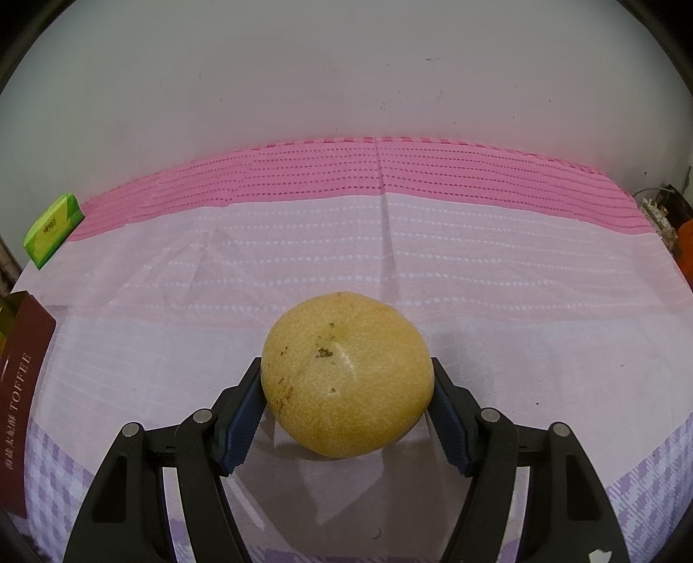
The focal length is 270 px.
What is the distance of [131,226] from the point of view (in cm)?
24.3

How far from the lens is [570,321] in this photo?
0.469ft

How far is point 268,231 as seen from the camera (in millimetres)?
210

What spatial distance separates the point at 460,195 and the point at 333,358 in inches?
9.04

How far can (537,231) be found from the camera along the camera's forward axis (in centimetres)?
20.6

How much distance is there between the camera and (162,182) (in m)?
0.313

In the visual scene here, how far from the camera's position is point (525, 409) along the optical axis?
11.1cm

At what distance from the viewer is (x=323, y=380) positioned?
0.283 ft

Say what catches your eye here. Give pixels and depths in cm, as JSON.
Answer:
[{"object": "tablecloth", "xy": [303, 243], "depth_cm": 19.8}]

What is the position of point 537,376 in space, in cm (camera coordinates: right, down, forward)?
(11.4, 4.9, 12.2)

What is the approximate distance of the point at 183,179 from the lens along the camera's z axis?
0.997 feet

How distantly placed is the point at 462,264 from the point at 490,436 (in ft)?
0.455

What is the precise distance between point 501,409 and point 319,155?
0.322 metres

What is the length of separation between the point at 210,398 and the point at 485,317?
0.550ft

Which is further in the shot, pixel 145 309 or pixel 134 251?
pixel 134 251

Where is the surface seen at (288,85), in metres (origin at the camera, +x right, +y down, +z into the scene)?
(-0.074, -0.273, 0.265)

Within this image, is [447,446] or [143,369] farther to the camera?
[143,369]

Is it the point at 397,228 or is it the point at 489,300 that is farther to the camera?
the point at 397,228
